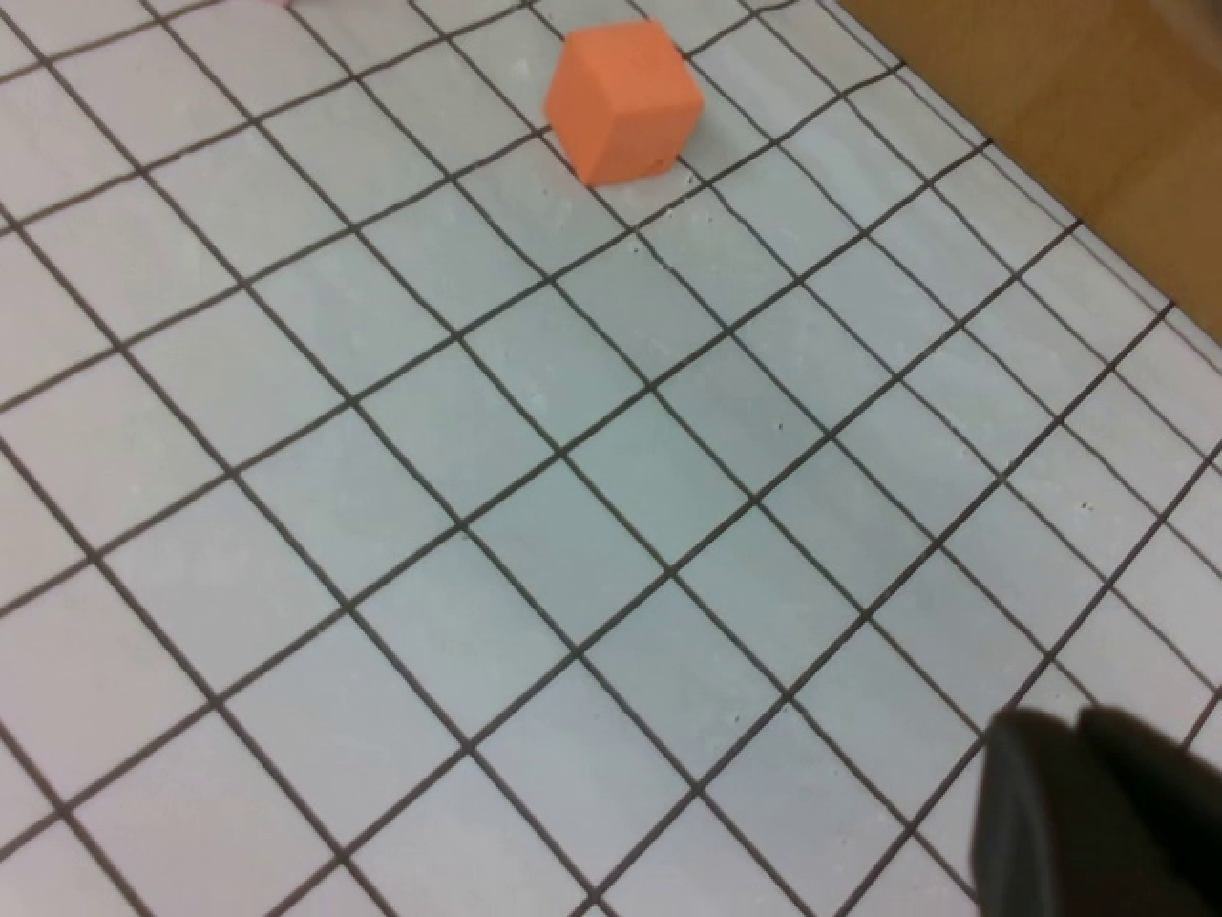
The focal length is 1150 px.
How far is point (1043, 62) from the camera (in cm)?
43.6
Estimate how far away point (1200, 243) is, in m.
0.433
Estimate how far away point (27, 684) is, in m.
0.271
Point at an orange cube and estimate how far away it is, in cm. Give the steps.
Position in the image: (623, 100)
Endpoints: (547, 116), (697, 86)
Size in the image = sqrt((697 - 547)**2 + (116 - 86)**2) = 153 px
Real size ~ 5.3 cm
Distance = focal length * real size / size in the image = 1150 * 5.3 / 153 = 39.8 cm
